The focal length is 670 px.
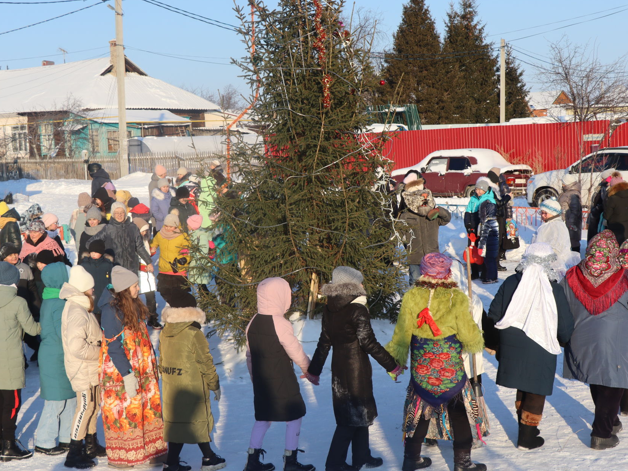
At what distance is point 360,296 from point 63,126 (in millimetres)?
39161

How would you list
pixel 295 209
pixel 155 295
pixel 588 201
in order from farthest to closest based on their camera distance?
pixel 588 201
pixel 155 295
pixel 295 209

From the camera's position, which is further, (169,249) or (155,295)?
(155,295)

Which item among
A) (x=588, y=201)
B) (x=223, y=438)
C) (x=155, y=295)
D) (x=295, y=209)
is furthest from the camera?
(x=588, y=201)

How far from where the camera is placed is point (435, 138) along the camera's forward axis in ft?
103

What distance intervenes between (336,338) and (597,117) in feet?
78.0

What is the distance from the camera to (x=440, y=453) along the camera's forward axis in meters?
4.99

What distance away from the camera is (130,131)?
4407cm

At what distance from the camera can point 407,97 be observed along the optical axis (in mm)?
41265

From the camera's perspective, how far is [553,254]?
473 centimetres

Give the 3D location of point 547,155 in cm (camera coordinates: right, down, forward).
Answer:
(983, -338, 2859)

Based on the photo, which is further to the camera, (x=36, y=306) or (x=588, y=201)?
(x=588, y=201)

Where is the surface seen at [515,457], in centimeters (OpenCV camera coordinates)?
(145, 160, 484)

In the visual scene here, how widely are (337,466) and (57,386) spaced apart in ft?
7.27

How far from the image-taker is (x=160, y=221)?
11.2 meters

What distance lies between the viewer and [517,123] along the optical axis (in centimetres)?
3108

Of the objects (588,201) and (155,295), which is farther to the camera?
(588,201)

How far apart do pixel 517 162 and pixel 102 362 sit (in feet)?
87.6

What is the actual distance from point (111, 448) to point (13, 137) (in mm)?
41534

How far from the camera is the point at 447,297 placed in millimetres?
4482

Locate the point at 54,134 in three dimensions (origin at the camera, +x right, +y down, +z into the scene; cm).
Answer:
(-1551, -604, 4016)

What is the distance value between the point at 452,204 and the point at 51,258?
1440 cm

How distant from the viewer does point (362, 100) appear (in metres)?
7.54
